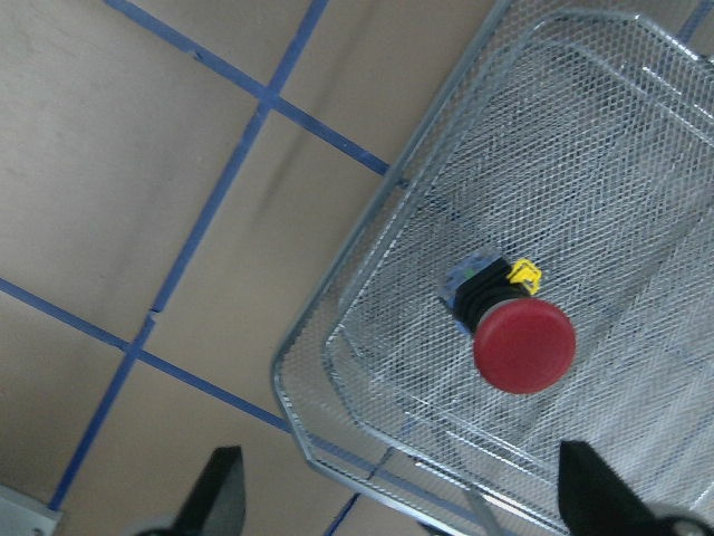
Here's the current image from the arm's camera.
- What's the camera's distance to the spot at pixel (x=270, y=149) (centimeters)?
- Close to 39.3 centimeters.
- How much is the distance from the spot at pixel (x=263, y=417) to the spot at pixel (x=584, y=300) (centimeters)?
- Estimated: 28.9 centimeters.
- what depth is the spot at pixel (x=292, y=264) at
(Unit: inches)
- The spot at pixel (x=292, y=264) sits about 16.5 inches away.
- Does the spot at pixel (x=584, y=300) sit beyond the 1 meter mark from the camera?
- no
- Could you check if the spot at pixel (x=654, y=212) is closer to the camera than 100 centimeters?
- yes
